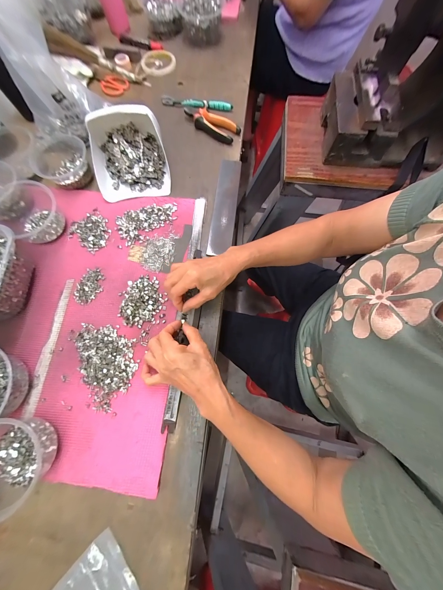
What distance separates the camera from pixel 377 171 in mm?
508

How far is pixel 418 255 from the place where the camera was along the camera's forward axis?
0.728 ft

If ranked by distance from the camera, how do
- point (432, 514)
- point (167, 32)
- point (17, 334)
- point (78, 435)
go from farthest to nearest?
point (167, 32)
point (17, 334)
point (78, 435)
point (432, 514)

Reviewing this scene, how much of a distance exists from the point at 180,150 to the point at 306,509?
688 millimetres

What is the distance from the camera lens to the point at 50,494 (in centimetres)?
30.6

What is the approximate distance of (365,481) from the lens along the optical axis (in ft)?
0.68

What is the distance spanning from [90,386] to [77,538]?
0.669 ft

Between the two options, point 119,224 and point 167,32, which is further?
point 167,32

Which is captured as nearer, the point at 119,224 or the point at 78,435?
the point at 78,435

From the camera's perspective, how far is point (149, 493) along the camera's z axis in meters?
0.29

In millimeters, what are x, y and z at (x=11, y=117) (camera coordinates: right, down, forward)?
(-548, -465, 530)

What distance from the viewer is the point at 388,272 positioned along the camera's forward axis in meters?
0.25

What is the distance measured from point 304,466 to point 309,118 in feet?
2.61

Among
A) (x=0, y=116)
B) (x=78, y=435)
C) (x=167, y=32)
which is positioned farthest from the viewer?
(x=167, y=32)

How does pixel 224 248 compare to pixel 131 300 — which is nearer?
pixel 131 300

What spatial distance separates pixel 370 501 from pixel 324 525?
10.0 cm

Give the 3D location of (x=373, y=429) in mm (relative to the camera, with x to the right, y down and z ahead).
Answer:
(159, 141, 213)

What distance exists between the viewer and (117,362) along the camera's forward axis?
0.34 metres

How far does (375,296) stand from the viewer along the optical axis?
0.26m

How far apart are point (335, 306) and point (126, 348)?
36.0 centimetres

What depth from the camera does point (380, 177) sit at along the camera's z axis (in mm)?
506

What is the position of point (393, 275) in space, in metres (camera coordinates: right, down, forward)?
(0.210, -0.024, 0.248)

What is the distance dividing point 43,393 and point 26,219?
13.55 inches
